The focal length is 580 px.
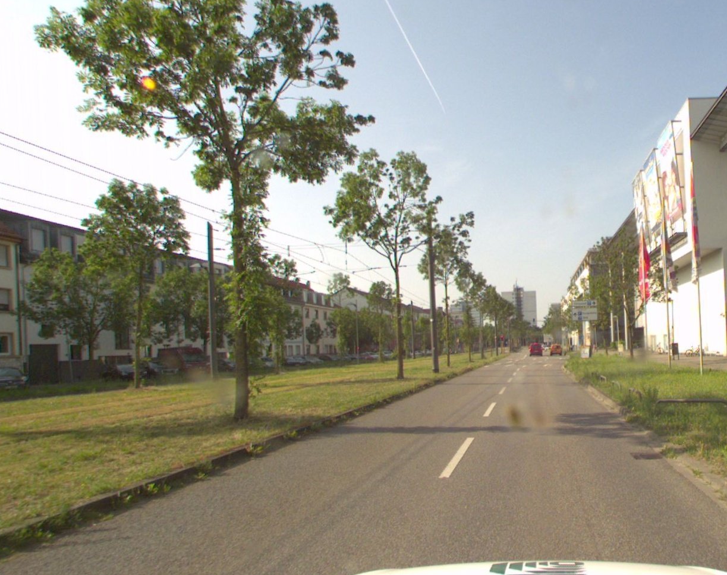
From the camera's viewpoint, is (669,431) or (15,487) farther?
(669,431)

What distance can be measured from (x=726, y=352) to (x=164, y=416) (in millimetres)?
39467

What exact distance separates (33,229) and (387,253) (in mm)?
38566

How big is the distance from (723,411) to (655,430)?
174 centimetres

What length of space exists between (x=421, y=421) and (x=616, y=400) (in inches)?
199

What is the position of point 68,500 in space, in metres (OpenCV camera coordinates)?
(-2.56, 1.96, 6.11)

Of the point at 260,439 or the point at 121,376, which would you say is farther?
the point at 121,376

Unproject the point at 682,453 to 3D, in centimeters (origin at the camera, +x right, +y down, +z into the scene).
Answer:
(425, 219, 682)

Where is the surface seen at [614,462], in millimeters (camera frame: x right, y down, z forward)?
(3256, 2252, 6861)

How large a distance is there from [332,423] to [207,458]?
4.26m

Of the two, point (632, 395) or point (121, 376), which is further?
point (121, 376)

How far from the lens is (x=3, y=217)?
57040mm

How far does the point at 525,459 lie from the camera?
7309 millimetres

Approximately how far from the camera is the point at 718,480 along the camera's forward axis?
5.35 m

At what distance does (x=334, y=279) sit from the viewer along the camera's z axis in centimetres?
5236

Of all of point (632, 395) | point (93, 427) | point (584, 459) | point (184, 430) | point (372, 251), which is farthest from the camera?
point (372, 251)

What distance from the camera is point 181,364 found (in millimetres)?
49946

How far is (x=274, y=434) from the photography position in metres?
10.1

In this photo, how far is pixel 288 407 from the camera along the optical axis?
14922mm

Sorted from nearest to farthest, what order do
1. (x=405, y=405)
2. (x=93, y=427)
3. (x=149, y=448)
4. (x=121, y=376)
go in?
(x=149, y=448) < (x=93, y=427) < (x=405, y=405) < (x=121, y=376)

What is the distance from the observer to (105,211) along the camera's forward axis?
89.2 feet

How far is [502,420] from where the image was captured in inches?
449

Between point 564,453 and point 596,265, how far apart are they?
91.2 ft
